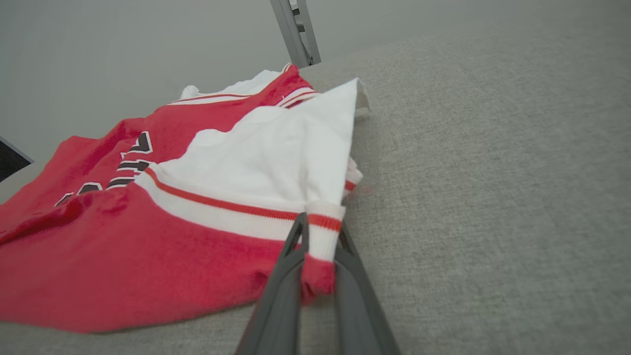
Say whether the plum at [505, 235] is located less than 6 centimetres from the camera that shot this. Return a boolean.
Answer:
plum not visible
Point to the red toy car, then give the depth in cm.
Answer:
red toy car not visible
